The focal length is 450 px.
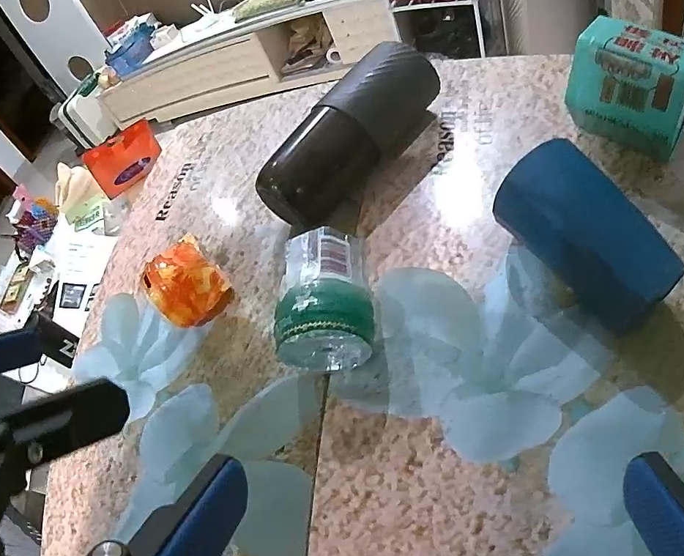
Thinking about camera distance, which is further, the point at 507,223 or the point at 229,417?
the point at 229,417

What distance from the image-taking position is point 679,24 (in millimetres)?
979

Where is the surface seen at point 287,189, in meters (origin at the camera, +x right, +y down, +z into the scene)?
(-0.043, -0.068, 0.341)

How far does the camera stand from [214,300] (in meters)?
0.365

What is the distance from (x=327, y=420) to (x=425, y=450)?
0.231 ft

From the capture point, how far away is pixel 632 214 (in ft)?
0.720

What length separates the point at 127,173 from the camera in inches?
35.95

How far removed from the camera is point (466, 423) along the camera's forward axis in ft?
0.837

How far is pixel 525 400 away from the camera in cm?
24.8

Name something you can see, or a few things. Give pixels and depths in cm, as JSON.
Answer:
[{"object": "large black cup", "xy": [351, 135], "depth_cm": 34.5}, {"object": "orange container", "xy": [187, 285], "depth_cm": 33.8}, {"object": "teal box", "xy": [640, 87], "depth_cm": 24.8}, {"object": "green label", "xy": [325, 307], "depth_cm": 26.1}]

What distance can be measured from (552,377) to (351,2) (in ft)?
5.422

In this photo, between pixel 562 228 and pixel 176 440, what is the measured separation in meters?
0.320

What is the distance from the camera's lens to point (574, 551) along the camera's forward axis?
191 mm

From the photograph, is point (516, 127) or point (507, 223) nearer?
point (507, 223)

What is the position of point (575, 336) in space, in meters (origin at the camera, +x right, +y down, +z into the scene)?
(0.147, 0.036, 0.256)

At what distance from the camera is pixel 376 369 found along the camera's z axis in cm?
29.6

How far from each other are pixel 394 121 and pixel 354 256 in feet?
0.443

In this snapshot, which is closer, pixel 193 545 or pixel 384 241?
pixel 193 545
